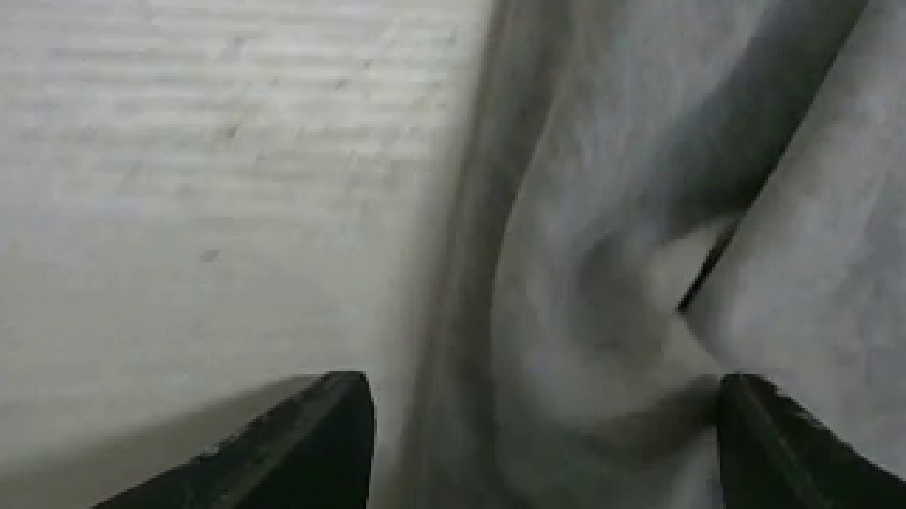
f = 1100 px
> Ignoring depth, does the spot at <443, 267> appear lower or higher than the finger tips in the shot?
higher
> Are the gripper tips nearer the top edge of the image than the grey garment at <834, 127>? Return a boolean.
false
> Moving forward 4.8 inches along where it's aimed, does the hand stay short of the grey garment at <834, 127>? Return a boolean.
false
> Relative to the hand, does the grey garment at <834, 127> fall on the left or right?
right
